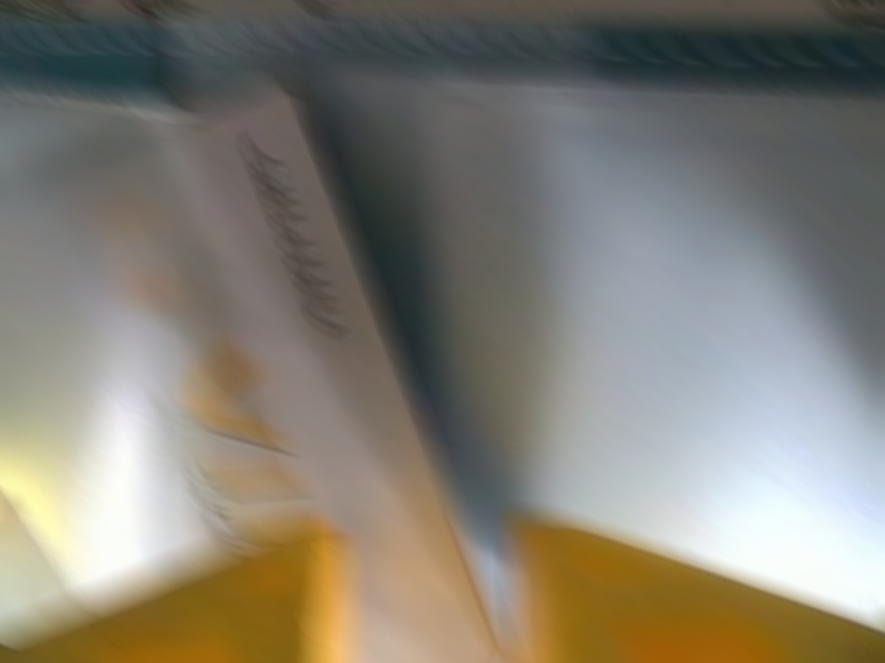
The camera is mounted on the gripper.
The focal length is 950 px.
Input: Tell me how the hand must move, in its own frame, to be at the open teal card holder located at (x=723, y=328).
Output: 1 in right / 1 in up / 0 in forward.
